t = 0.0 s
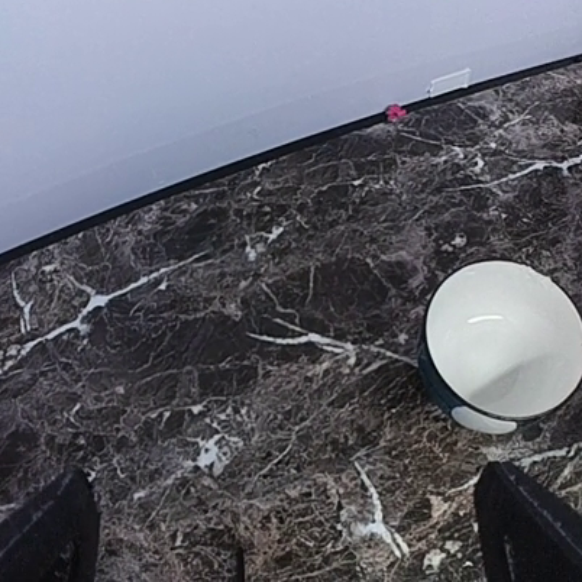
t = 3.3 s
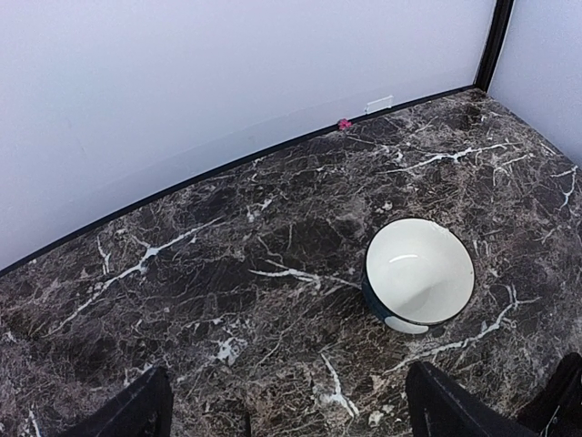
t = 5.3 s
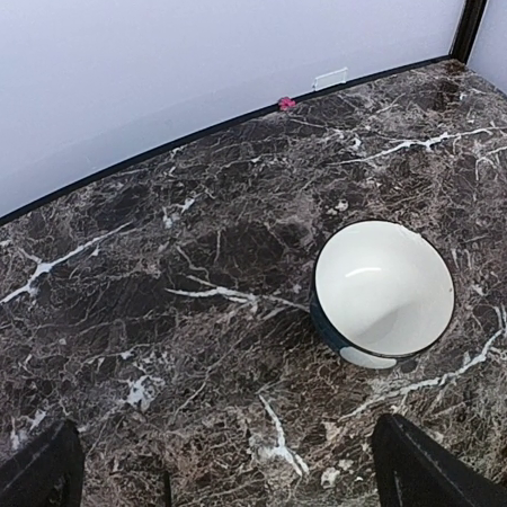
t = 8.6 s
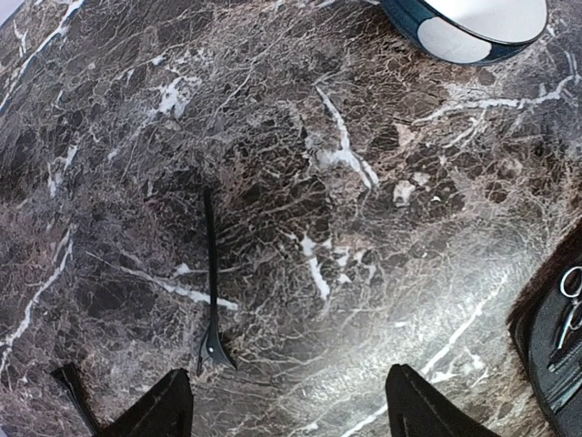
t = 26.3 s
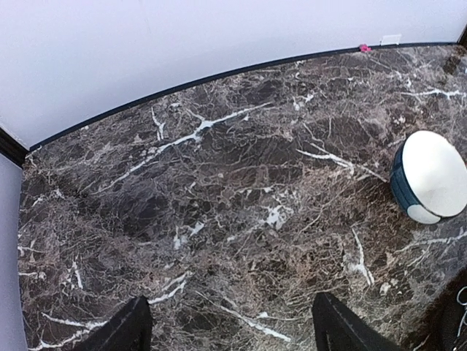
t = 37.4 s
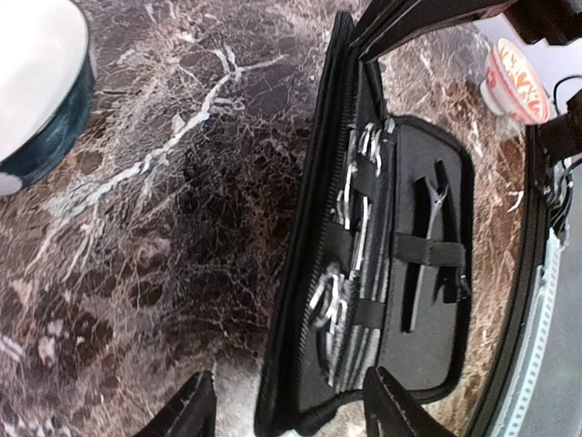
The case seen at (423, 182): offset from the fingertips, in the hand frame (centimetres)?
About 10.5 centimetres right, 2.2 centimetres up and 15.5 centimetres forward.
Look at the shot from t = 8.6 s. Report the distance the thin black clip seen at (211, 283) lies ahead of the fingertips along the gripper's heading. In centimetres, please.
Around 9.1 centimetres to go.
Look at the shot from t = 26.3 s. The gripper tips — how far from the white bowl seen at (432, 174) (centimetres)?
It's 31.9 centimetres.
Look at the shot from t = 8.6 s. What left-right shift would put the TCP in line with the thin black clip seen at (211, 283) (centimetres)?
4.7 centimetres left, approximately.
